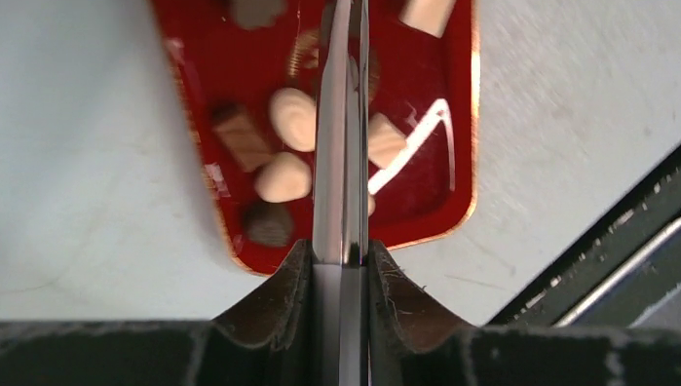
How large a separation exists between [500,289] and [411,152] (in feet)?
0.53

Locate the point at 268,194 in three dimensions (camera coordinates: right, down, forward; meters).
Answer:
(-0.044, 0.001, 0.259)

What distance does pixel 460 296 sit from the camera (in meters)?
0.35

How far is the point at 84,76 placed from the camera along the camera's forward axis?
8.92 inches

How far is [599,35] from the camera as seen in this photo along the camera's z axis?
0.893 ft

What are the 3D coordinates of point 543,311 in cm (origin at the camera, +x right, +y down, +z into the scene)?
(18.4, 10.8, 37.4)

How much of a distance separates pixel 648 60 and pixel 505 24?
118 mm

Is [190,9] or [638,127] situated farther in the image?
[638,127]

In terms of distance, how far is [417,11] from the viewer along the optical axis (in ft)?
0.74

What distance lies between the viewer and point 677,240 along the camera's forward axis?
0.36 meters

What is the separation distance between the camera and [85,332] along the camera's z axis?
34mm

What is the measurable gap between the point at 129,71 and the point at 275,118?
0.08 metres

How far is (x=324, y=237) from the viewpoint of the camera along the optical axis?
0.12 meters

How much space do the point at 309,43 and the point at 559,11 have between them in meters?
0.16

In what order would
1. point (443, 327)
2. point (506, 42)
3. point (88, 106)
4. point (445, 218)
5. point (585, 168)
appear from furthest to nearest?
point (585, 168), point (445, 218), point (506, 42), point (88, 106), point (443, 327)

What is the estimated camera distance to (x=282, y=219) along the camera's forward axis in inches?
10.72

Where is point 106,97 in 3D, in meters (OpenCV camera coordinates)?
(-0.130, -0.053, 0.233)

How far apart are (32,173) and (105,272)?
0.08 m

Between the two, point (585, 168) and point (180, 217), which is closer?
point (180, 217)

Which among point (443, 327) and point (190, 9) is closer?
point (443, 327)

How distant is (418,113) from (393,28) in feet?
0.18

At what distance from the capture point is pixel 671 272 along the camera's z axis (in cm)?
37.9

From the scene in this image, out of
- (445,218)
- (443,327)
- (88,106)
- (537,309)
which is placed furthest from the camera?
(537,309)
